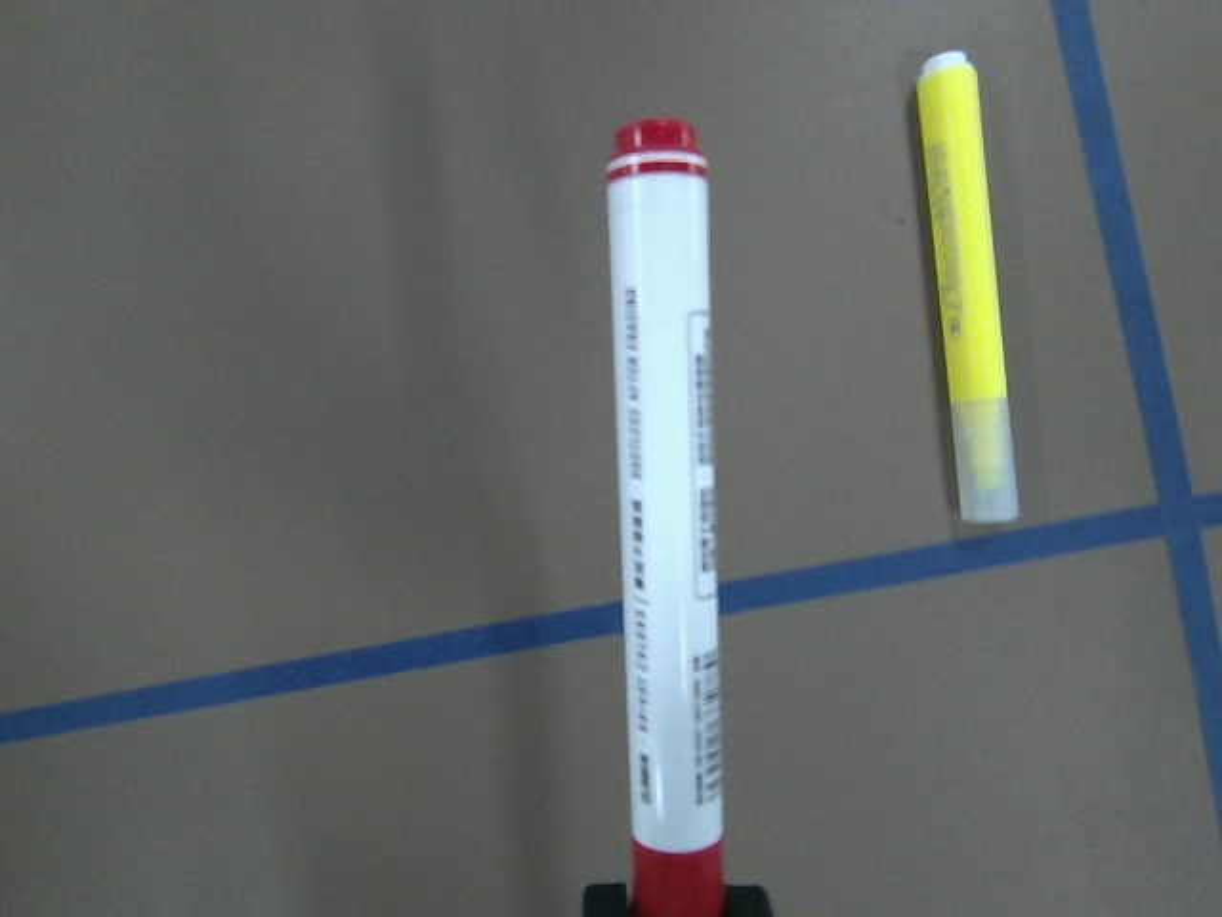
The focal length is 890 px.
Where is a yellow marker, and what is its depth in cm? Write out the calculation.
Pixel: (948, 90)
Edge pixels: (944, 54), (989, 522)
Size in the image = √((989 - 944)² + (522 - 54)²) = 470 px
True size ≈ 12.9 cm
Distance = focal length × true size / size in the image = 890 × 12.9 / 470 = 24.4 cm
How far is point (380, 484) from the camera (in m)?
0.27
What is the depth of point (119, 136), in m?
0.27
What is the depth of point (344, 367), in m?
0.27
